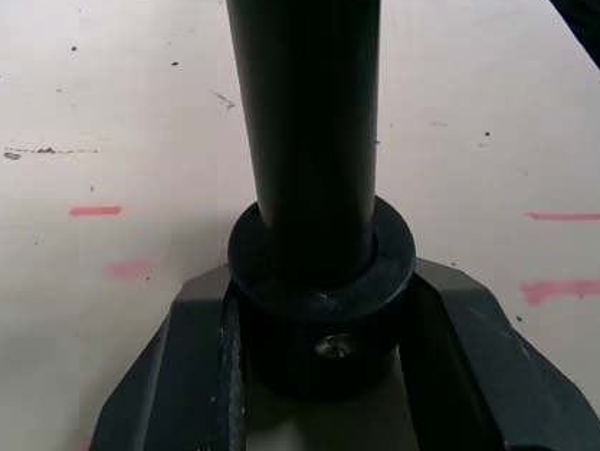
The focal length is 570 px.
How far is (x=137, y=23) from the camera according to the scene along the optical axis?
176 mm

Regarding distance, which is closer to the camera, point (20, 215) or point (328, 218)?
point (328, 218)

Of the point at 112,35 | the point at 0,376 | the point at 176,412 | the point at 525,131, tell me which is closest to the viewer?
the point at 176,412

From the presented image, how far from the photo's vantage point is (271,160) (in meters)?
0.069

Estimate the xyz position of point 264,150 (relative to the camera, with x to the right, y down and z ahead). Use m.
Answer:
(-0.004, -0.009, 0.068)

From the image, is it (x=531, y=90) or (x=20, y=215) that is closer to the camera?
(x=20, y=215)

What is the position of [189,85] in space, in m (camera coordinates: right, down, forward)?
(-0.031, -0.038, 0.154)

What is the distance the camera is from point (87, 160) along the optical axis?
5.18 inches

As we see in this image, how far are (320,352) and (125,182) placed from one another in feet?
0.225

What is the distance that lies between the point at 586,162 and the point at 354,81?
0.096 m

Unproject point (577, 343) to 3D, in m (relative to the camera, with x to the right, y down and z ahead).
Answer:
(0.049, 0.021, 0.103)

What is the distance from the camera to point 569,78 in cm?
15.7

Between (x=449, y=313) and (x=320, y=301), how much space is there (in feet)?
0.055

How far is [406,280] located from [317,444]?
31 millimetres

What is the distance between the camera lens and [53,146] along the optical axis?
0.135 m

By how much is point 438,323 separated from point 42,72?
5.35 inches

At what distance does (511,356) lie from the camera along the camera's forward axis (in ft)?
0.219

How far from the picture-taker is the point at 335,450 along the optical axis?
0.290 feet

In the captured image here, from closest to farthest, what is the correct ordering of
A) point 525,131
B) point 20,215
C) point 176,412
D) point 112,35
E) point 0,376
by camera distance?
point 176,412
point 0,376
point 20,215
point 525,131
point 112,35

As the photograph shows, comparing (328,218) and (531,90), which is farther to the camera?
(531,90)

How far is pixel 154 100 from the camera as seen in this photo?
0.149m

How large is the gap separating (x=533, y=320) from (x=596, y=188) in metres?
0.042

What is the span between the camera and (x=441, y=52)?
16.9 centimetres
